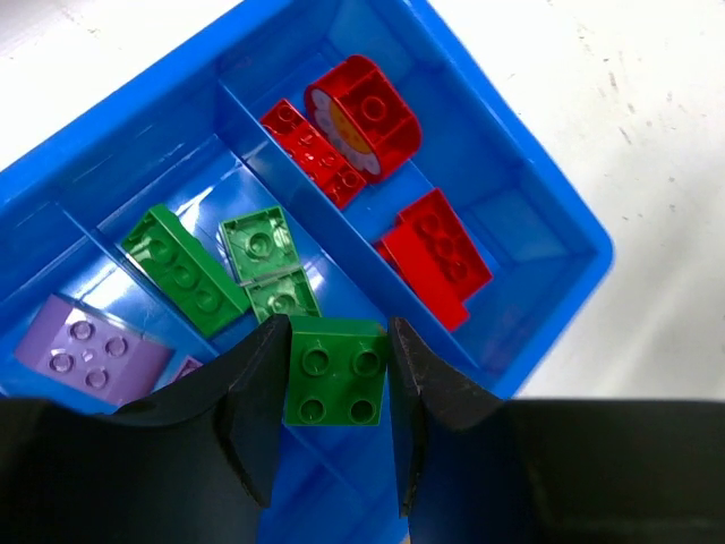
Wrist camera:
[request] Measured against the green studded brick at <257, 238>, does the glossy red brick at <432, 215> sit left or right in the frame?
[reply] right
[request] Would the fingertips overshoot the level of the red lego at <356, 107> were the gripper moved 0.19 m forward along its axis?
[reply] yes
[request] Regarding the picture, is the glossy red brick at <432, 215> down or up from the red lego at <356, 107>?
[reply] down
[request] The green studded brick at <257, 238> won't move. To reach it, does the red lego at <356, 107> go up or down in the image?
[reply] down
